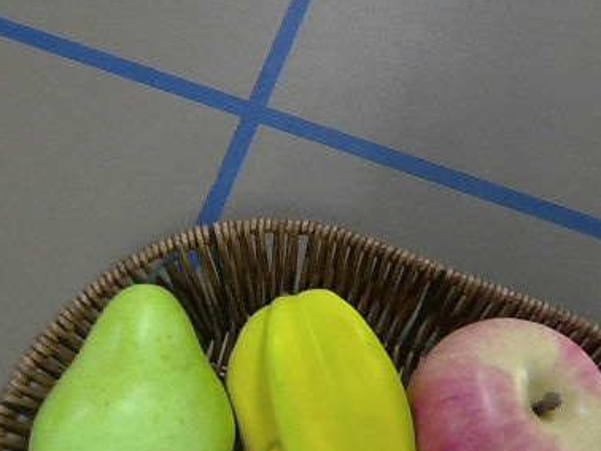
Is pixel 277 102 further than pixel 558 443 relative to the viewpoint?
Yes

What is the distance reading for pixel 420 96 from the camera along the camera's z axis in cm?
38.6

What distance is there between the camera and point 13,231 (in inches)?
14.20

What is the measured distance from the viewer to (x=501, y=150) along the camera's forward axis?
0.380 meters

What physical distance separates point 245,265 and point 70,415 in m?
0.097

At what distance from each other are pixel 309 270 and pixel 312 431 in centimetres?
7.9

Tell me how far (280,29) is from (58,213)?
0.497 feet

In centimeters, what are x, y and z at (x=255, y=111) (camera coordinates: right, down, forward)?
(-2.4, -6.0, 38.1)

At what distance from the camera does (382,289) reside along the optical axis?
1.084 ft

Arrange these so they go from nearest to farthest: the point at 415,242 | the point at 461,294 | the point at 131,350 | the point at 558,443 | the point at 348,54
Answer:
the point at 558,443
the point at 131,350
the point at 461,294
the point at 415,242
the point at 348,54

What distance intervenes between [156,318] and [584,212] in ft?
0.724

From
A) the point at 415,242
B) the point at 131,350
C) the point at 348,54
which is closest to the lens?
the point at 131,350

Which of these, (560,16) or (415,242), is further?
(560,16)

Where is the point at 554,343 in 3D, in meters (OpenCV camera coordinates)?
(0.097, 0.045, 0.285)

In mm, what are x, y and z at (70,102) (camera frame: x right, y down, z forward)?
(-120, -64, 378)

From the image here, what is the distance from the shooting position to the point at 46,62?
15.10 inches

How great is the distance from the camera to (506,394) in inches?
10.49

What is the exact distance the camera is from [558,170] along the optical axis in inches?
14.90

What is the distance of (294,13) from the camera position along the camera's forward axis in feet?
1.300

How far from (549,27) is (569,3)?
21 millimetres

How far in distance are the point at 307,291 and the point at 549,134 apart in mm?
167

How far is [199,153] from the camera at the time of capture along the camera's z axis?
1.226 feet

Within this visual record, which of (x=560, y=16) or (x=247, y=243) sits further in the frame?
(x=560, y=16)
